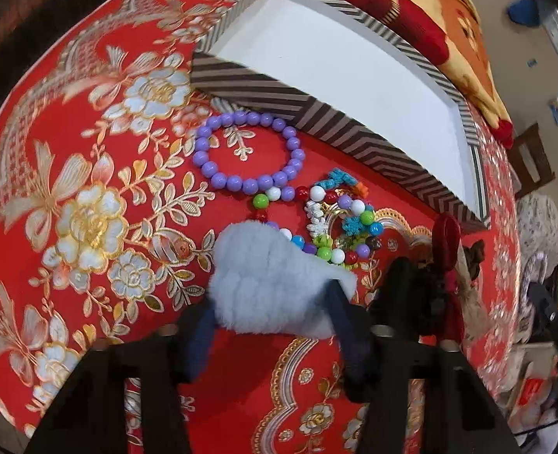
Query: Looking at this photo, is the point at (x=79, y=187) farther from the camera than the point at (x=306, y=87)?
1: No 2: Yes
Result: 1: No
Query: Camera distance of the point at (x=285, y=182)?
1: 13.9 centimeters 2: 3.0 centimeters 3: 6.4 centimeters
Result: 1: 13.9 centimeters
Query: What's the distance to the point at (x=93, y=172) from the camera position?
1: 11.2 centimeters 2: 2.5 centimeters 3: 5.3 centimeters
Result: 1: 11.2 centimeters
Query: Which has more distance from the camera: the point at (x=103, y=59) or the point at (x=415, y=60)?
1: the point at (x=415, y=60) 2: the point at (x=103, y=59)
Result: 1: the point at (x=415, y=60)
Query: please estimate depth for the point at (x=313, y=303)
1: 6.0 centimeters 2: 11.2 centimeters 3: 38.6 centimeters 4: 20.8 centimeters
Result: 2: 11.2 centimeters
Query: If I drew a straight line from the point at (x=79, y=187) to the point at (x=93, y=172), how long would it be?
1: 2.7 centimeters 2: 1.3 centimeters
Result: 2: 1.3 centimeters
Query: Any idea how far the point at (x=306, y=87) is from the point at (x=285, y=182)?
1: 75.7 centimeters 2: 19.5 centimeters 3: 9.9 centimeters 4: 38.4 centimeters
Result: 3: 9.9 centimeters
